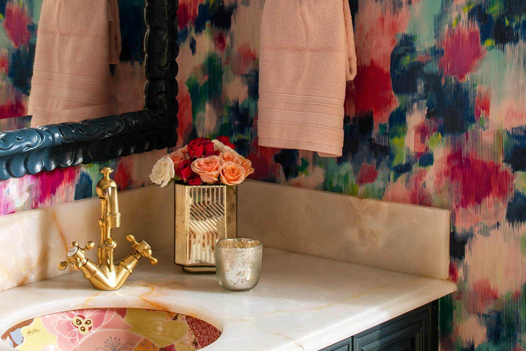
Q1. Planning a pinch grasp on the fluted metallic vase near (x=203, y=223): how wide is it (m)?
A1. 0.1 metres

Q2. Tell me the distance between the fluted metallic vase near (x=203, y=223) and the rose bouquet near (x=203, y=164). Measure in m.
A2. 0.1 metres

